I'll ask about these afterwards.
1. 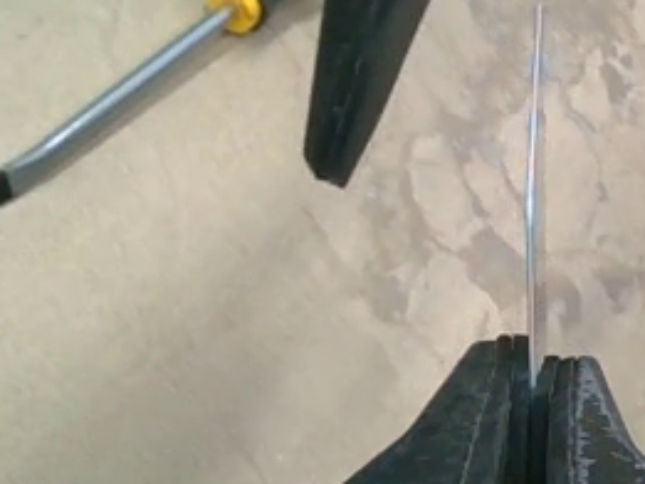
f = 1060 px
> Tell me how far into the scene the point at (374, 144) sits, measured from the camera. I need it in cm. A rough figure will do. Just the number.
35
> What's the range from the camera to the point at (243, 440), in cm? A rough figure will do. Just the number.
28
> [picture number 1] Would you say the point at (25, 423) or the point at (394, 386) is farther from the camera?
point at (394, 386)
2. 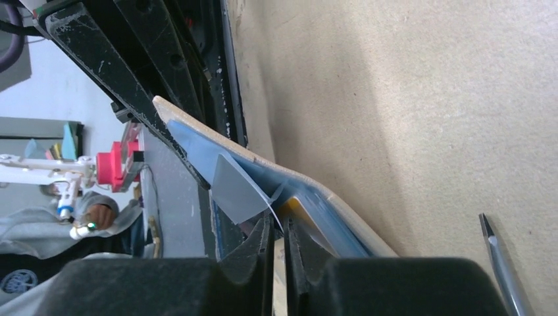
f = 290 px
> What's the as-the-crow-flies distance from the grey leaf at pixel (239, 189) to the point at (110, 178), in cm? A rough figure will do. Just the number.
98
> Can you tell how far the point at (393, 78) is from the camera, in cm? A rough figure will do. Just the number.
15
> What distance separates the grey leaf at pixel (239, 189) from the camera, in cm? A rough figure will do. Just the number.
16
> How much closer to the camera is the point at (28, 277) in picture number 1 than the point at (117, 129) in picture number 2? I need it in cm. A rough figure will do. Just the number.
218
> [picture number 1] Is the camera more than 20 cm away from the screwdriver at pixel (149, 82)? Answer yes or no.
Yes
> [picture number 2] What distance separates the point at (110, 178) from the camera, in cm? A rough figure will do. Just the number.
96
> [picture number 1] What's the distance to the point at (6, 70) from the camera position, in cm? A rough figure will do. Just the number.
31
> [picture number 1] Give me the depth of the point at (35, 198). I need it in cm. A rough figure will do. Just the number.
29
